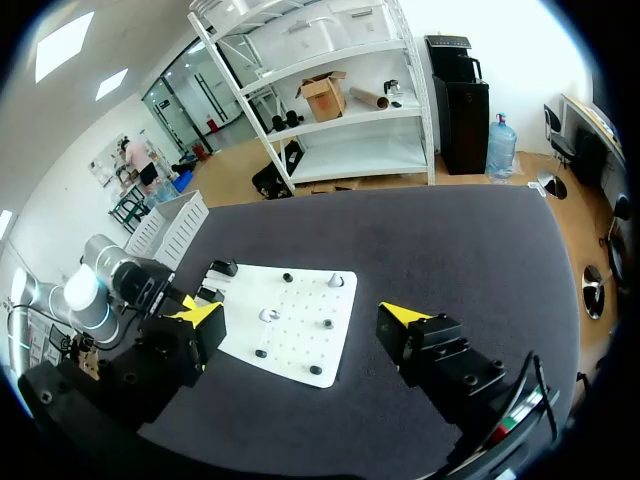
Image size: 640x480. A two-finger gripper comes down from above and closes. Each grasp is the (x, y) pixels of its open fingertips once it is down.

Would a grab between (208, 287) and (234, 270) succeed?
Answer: No

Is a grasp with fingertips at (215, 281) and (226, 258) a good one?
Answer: Yes

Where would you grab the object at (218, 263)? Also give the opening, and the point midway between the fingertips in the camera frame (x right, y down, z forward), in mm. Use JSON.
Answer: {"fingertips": [[210, 275], [245, 268]], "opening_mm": 88, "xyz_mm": [-150, 73, 370]}

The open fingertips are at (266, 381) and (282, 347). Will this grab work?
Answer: No

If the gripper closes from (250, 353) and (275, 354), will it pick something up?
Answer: Yes

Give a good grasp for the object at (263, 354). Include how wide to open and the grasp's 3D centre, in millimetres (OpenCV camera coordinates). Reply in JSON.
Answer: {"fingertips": [[259, 365], [265, 344]], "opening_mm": 31, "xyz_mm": [-61, 164, 248]}

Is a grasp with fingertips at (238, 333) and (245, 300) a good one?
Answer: No

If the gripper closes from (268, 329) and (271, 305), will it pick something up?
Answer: Yes

